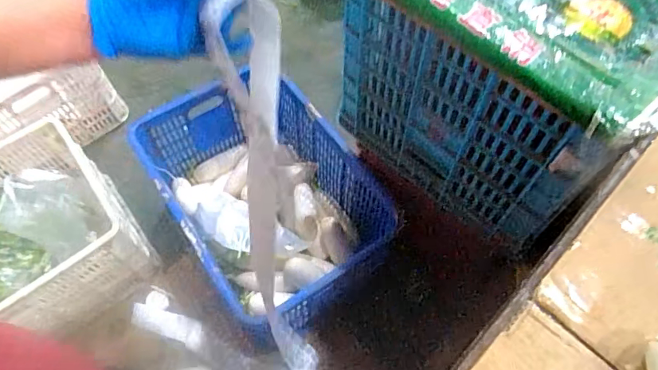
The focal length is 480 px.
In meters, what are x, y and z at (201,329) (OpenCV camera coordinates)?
(-0.324, 0.369, 1.224)

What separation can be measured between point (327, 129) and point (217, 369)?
0.651 m

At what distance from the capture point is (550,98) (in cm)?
56.8

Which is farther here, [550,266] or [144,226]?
[144,226]

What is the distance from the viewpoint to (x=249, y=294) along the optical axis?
1217 mm

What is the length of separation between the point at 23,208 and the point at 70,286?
0.232 metres

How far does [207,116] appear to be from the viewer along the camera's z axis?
4.115 ft

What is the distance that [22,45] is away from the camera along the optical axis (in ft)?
1.229

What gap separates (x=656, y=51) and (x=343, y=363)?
91.4 centimetres

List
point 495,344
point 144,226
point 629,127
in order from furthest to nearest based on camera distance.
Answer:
point 144,226 → point 629,127 → point 495,344

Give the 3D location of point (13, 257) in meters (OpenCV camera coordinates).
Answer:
(-0.773, 0.179, 1.175)

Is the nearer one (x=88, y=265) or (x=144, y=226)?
(x=88, y=265)

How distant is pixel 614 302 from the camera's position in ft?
1.379

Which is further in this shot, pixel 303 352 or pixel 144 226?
pixel 144 226

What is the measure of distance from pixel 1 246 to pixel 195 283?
1.546 ft

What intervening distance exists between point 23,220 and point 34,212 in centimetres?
3.9

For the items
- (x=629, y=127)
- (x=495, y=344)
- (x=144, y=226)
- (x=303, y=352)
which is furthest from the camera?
(x=144, y=226)

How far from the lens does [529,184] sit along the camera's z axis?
71.5cm

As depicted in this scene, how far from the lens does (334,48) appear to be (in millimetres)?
1670

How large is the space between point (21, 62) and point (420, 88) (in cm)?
54.2

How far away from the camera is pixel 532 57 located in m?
0.554

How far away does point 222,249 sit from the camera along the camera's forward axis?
4.035ft

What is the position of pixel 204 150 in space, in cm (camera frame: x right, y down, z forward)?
(-35.6, -9.9, 136.7)
